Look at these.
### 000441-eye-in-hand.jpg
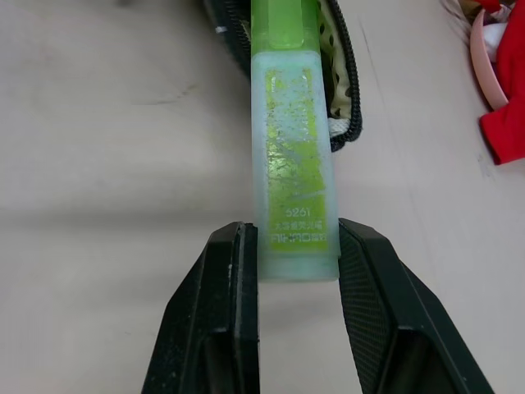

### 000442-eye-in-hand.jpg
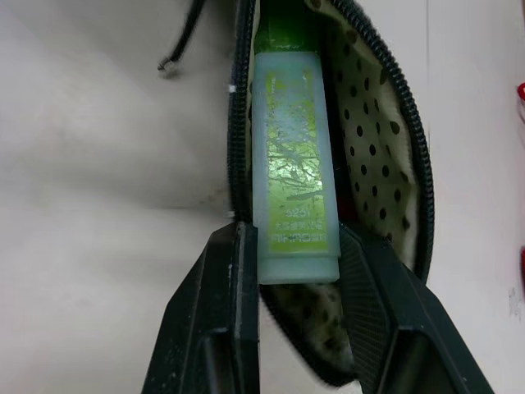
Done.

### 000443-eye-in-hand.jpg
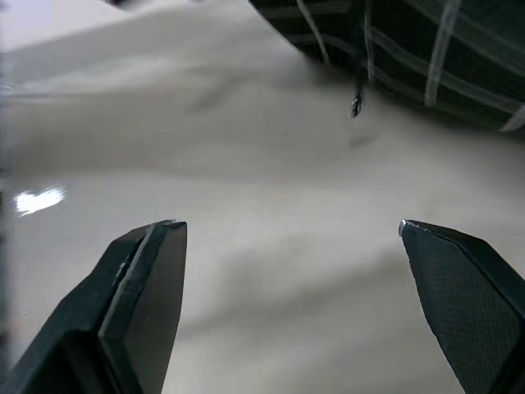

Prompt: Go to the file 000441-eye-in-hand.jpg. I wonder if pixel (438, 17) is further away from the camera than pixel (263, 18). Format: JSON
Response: {"value": true}

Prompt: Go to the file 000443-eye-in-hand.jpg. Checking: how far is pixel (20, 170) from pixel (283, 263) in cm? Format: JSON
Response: {"value_cm": 18.4}

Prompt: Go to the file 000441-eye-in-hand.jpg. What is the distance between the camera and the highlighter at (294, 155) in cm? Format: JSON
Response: {"value_cm": 9.6}

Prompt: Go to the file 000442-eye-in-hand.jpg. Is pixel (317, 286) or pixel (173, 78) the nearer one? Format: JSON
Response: {"value": "pixel (317, 286)"}

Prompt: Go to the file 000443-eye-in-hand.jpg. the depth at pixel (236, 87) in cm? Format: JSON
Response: {"value_cm": 22.9}

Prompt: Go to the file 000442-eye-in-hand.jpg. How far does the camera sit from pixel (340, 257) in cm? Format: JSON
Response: {"value_cm": 8.7}

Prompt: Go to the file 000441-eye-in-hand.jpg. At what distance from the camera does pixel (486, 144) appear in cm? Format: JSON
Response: {"value_cm": 38.8}

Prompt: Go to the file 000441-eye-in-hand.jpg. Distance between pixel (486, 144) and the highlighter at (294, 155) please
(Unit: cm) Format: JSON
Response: {"value_cm": 39.8}

